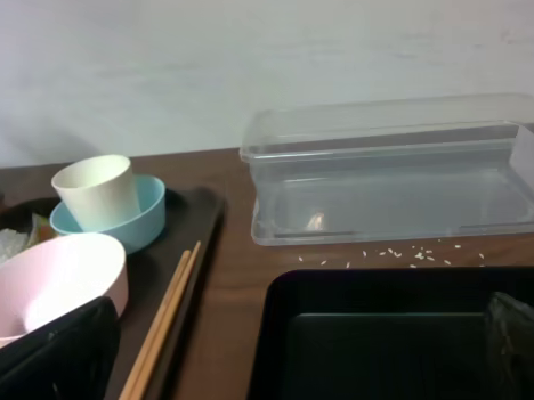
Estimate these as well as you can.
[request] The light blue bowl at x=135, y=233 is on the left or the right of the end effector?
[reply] Left
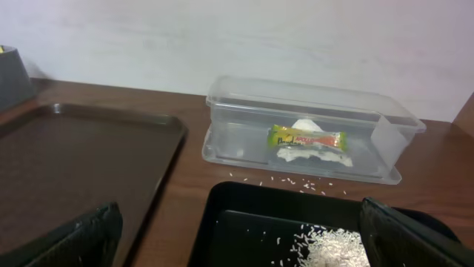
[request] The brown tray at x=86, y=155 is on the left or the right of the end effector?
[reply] Left
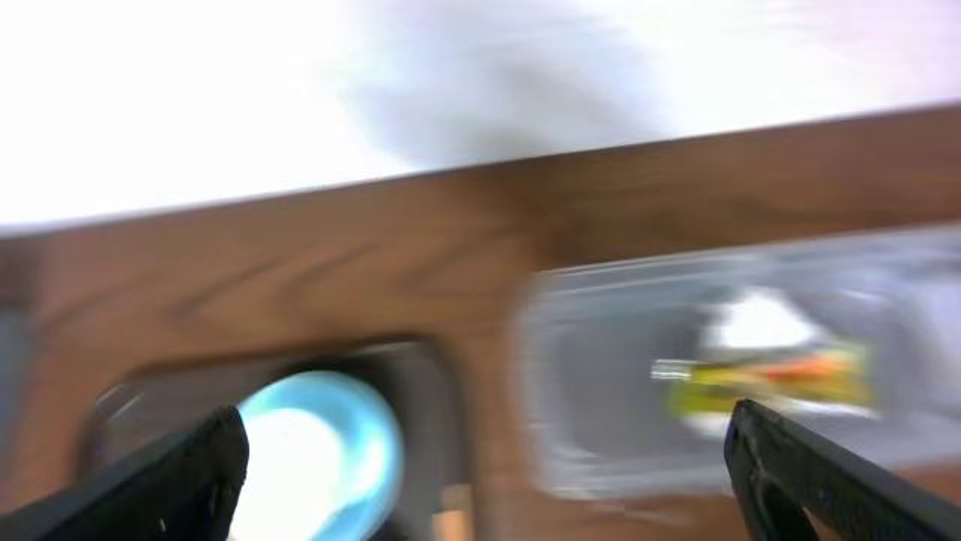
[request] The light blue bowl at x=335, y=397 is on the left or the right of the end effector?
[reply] Left
